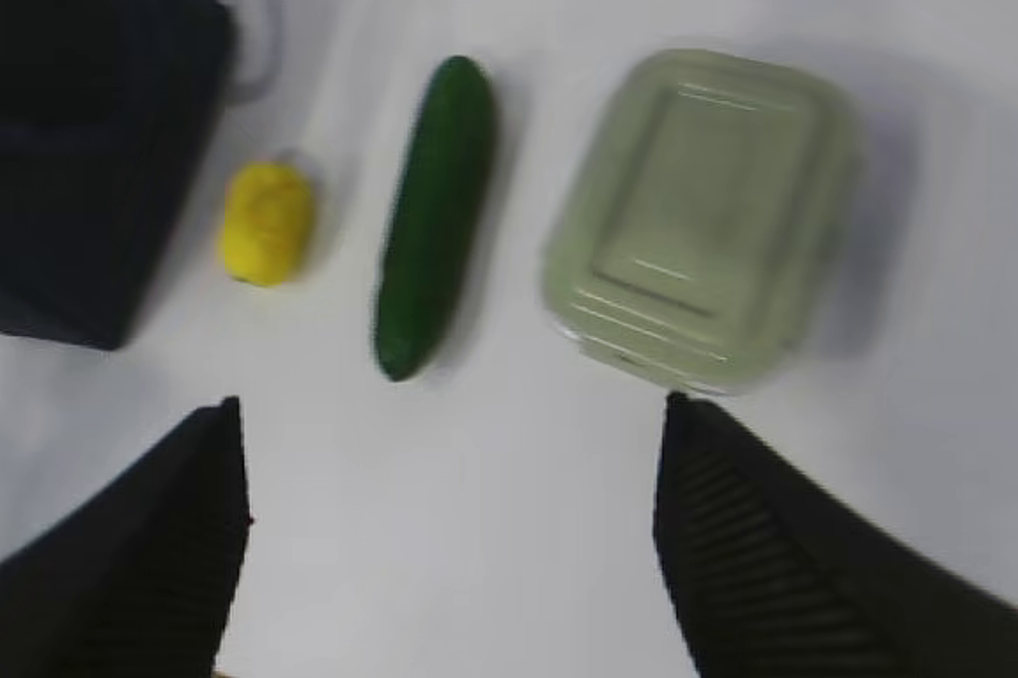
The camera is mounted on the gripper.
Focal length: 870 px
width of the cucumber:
4.5 centimetres
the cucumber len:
16.8 centimetres
